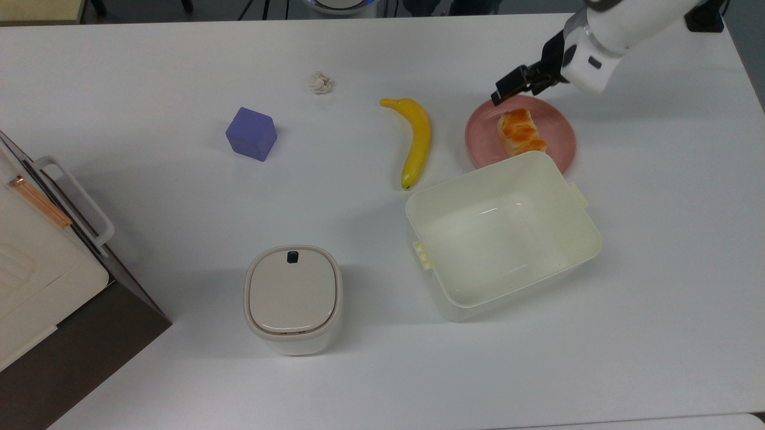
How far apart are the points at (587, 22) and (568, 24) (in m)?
0.041
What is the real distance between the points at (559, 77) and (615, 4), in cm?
14.6
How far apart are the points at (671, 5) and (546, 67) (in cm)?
19.8
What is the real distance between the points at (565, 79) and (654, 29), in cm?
14.9
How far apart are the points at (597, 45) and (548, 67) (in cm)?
9.2
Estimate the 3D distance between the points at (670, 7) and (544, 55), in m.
0.196
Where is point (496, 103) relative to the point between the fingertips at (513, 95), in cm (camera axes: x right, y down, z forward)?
-3.5, 2.1, -2.9
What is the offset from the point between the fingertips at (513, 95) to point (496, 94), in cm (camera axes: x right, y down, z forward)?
-3.9, 0.8, -4.5
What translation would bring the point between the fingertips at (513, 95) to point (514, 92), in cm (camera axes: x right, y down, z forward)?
-1.6, 1.2, -7.0
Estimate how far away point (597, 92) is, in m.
0.742
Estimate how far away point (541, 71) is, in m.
0.819
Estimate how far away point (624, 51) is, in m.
0.731
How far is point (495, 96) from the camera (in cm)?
89.1
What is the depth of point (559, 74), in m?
0.804
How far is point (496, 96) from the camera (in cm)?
89.1
